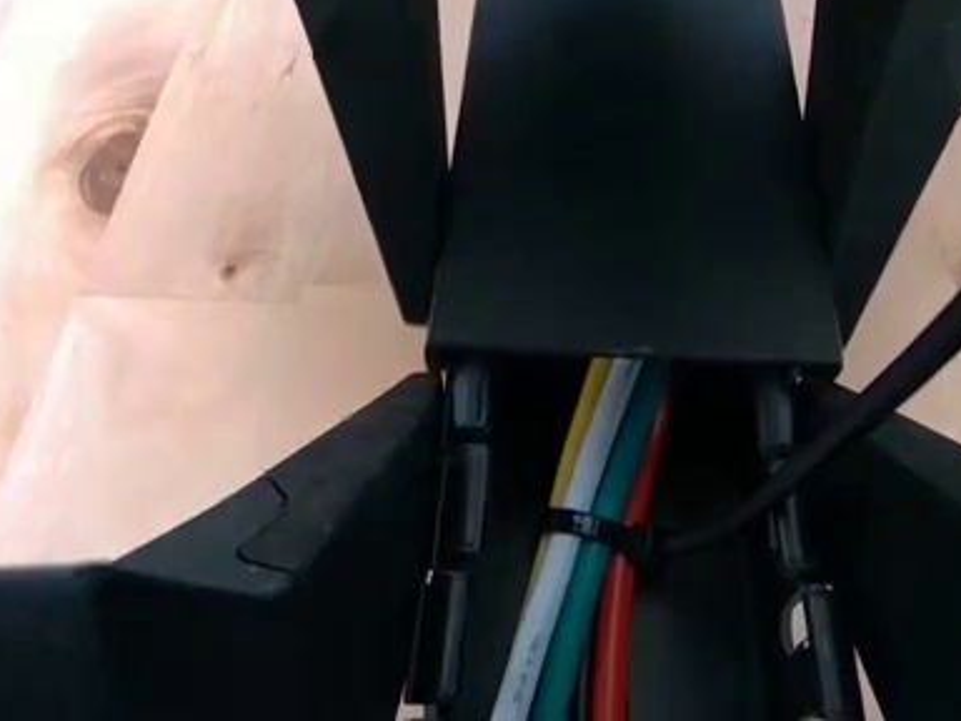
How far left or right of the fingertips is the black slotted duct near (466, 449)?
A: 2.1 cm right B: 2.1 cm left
B
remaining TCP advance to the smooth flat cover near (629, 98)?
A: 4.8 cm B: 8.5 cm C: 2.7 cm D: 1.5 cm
C
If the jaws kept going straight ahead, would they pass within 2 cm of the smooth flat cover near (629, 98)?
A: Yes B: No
B
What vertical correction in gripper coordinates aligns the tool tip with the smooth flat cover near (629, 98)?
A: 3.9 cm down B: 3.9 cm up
B
